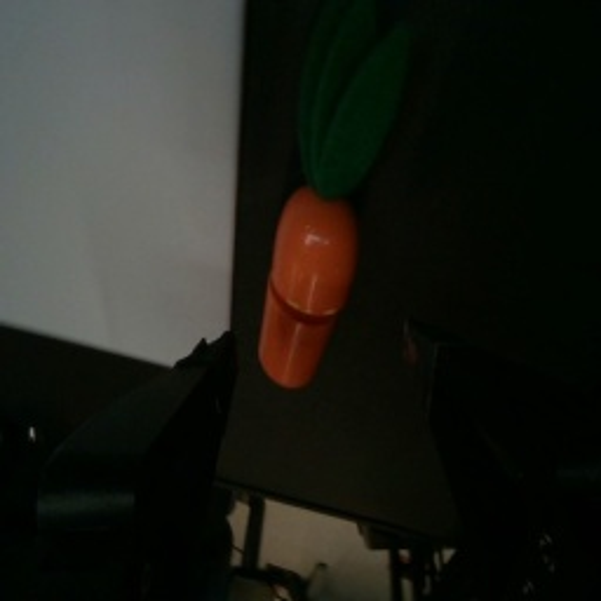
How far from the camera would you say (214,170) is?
17.8 centimetres

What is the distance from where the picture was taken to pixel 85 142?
18.3 centimetres

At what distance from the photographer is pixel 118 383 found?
266mm

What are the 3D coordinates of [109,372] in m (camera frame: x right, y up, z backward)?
(-0.138, -0.039, -0.261)

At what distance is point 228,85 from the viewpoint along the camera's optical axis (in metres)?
0.16

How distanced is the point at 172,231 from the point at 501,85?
162 millimetres

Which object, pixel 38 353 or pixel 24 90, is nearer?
pixel 24 90

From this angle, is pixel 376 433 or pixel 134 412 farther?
pixel 376 433

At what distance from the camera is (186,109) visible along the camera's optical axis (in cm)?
16.7

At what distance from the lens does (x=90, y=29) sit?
0.16 metres

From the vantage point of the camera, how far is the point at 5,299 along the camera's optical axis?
24.4 centimetres

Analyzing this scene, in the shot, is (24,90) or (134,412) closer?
(134,412)

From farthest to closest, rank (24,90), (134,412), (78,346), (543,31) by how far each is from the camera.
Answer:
(78,346) → (24,90) → (543,31) → (134,412)

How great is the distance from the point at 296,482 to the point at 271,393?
82 millimetres

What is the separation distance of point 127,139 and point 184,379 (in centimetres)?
11.8

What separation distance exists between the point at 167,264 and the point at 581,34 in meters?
0.20

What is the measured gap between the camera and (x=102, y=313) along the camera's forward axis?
0.24 m

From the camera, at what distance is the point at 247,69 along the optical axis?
154 mm

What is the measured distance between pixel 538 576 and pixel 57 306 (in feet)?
0.88

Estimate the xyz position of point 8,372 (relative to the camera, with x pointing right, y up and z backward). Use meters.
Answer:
(-0.226, -0.042, -0.280)

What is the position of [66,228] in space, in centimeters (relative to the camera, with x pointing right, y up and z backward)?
(-13.5, 3.0, -21.0)

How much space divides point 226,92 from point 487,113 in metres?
0.11

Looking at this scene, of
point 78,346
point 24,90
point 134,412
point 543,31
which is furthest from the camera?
point 78,346
